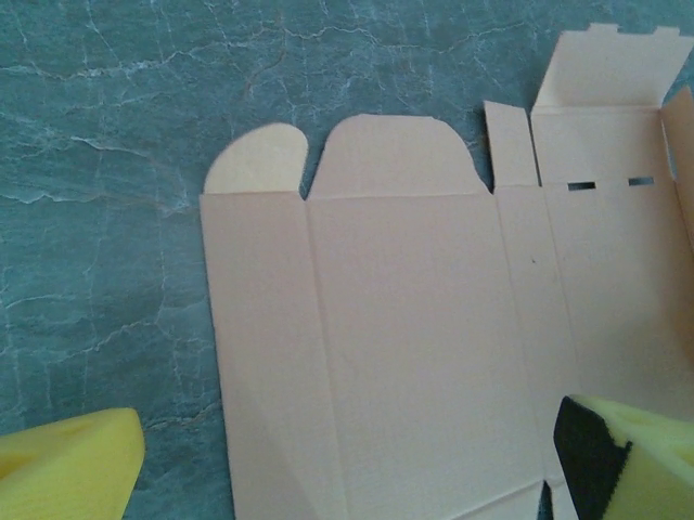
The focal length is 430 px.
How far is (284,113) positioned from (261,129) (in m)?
0.013

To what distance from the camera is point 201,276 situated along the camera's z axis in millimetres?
154

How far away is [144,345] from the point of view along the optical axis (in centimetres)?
14.3

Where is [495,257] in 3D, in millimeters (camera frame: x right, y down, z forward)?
(77, -2, 213)

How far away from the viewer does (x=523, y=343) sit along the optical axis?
0.701 feet

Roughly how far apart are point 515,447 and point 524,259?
0.093 m

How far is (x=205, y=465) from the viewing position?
0.146m

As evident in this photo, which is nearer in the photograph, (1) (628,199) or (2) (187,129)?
(2) (187,129)

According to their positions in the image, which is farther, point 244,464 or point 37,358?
point 244,464

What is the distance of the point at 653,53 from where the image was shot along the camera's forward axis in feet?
0.798

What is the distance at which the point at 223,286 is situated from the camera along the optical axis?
15.7cm

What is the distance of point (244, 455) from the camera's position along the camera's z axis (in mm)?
152

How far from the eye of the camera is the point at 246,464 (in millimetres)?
152

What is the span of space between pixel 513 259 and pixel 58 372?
0.200 meters

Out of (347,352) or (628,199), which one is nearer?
(347,352)

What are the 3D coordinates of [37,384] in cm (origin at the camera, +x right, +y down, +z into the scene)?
(-9.3, 3.8, 13.0)

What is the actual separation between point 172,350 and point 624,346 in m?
0.245

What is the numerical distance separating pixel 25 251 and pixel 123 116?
0.183ft

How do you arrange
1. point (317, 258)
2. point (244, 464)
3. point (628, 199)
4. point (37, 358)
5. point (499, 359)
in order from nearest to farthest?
1. point (37, 358)
2. point (244, 464)
3. point (317, 258)
4. point (499, 359)
5. point (628, 199)

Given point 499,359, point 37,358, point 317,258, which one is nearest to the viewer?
point 37,358

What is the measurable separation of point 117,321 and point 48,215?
41mm

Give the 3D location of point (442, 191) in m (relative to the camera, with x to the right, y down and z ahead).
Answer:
(0.049, -0.034, 0.205)

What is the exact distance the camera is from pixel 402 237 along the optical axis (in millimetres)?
192
